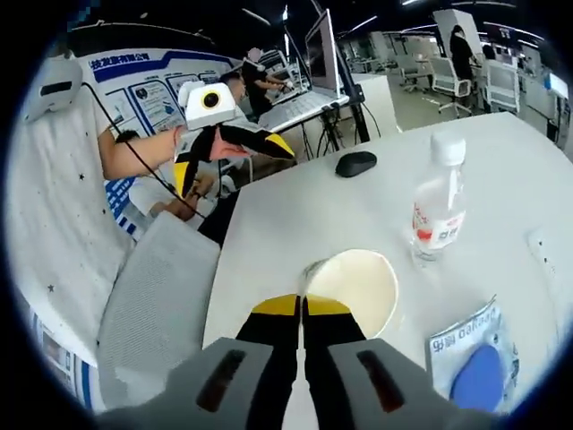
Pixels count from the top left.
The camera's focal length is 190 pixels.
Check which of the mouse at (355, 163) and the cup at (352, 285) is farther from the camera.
I'd go with the mouse.
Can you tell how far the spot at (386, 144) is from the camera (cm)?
The depth is 45 cm.
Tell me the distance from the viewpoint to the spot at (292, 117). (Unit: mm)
418 mm.
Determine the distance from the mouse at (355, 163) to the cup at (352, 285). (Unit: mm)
~336 mm
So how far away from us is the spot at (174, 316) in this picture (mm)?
Somewhere near 238 mm.
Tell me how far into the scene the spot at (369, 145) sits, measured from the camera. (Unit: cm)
The camera is 48 cm from the spot at (369, 145).
